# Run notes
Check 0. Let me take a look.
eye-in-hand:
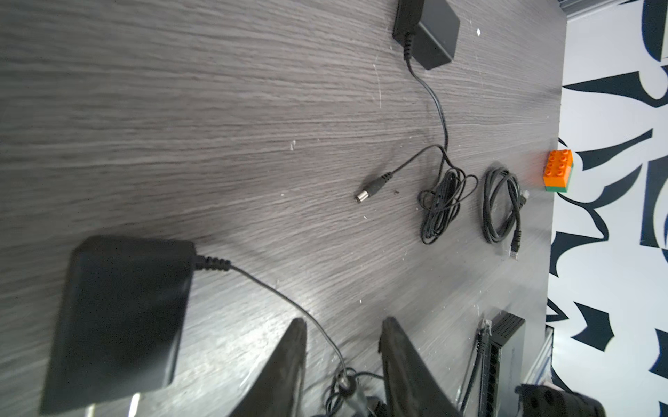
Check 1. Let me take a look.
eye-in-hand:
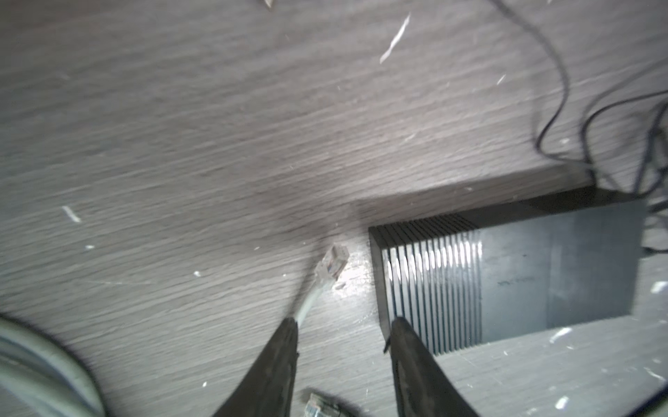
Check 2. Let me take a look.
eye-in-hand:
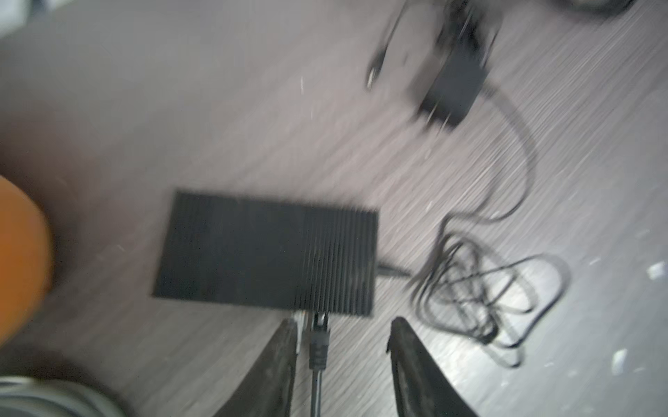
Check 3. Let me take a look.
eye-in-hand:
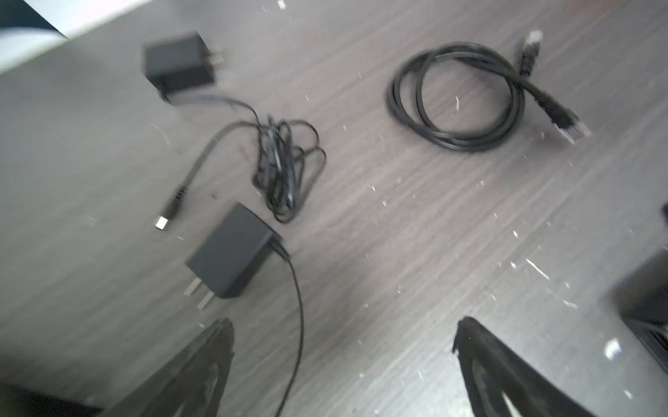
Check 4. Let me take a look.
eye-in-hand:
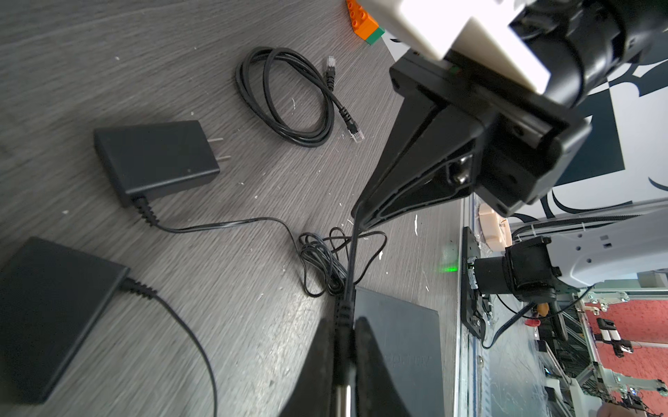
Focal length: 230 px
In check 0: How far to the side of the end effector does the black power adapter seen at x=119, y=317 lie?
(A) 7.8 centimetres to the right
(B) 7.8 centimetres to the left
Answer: B
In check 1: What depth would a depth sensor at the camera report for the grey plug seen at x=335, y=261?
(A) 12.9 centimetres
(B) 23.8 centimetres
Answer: A
